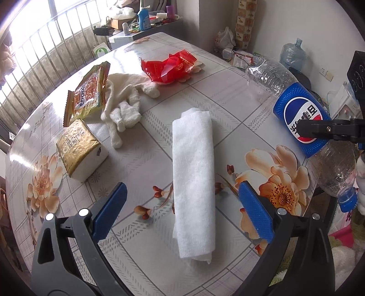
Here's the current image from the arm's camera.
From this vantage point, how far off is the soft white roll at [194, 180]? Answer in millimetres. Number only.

123

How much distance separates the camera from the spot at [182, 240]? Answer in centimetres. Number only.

9.4

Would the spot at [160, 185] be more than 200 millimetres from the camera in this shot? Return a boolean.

false

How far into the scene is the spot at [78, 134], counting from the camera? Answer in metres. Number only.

0.137

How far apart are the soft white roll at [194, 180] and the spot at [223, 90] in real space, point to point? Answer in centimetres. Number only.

15.0

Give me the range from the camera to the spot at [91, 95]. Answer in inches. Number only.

7.1

